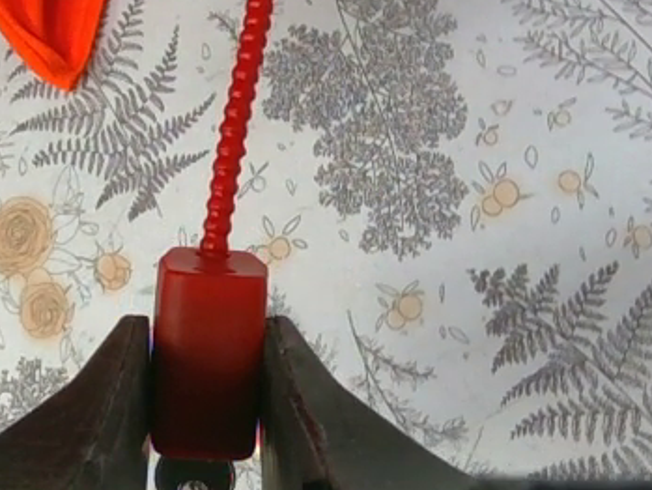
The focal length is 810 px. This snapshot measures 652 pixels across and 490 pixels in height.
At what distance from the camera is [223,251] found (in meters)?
0.137

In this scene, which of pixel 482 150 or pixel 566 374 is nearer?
pixel 566 374

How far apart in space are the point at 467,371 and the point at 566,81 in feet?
0.408

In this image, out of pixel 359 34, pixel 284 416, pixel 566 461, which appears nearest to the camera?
pixel 284 416

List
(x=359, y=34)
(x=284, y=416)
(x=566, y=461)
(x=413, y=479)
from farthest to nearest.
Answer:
(x=359, y=34) > (x=566, y=461) > (x=284, y=416) > (x=413, y=479)

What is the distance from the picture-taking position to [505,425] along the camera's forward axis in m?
0.322

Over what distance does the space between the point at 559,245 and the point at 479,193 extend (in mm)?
37

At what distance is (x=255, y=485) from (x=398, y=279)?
0.104 meters

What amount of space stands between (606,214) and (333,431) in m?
0.263

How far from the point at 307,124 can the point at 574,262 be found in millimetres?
125

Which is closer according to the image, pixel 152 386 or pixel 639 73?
pixel 152 386

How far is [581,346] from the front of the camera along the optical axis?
322mm

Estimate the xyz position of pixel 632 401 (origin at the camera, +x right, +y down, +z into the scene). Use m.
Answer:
(0.111, 0.057, 0.315)

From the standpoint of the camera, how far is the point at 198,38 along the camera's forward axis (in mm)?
385

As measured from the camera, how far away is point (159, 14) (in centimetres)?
39.2

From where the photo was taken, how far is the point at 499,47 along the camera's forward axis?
0.353 meters

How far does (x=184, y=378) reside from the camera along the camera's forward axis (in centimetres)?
12.7

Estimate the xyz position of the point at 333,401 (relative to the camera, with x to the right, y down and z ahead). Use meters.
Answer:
(0.001, 0.019, 0.102)

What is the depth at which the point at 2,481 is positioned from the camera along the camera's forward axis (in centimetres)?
7.0

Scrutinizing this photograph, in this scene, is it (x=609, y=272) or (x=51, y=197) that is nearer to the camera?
(x=609, y=272)

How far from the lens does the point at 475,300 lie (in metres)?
0.334

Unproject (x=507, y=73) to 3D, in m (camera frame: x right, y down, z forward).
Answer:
(0.074, -0.072, 0.350)

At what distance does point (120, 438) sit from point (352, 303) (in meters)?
0.251
